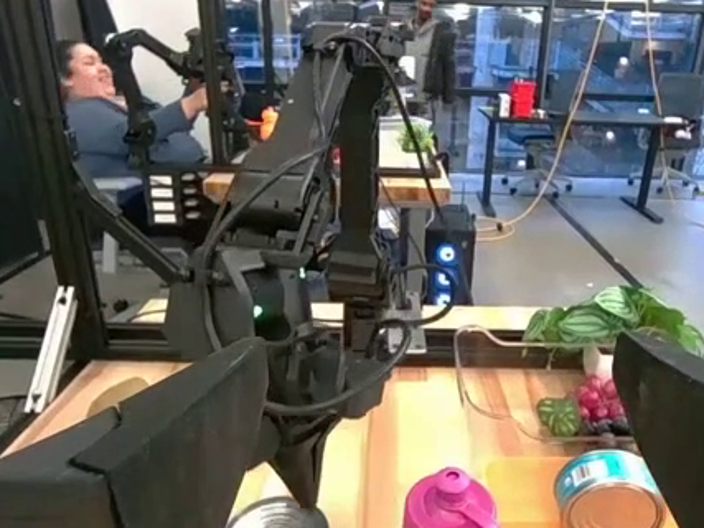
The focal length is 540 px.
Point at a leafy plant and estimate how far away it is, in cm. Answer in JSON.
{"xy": [624, 309], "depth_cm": 61.7}
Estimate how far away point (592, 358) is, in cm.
64.6
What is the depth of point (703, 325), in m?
2.723
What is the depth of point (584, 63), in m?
4.212
